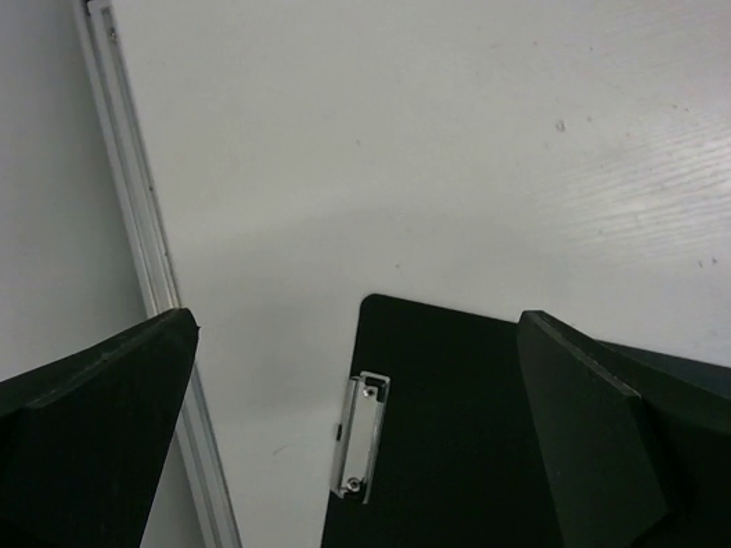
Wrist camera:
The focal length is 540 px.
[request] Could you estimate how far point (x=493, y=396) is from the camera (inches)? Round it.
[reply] 15 inches.
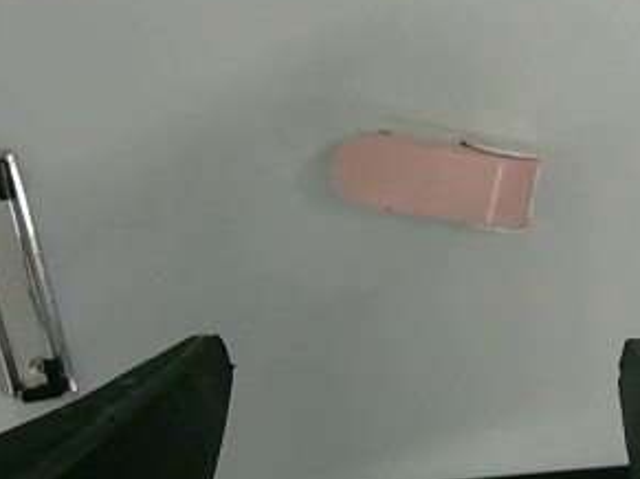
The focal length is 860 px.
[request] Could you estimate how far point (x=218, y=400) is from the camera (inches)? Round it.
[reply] 6 inches.
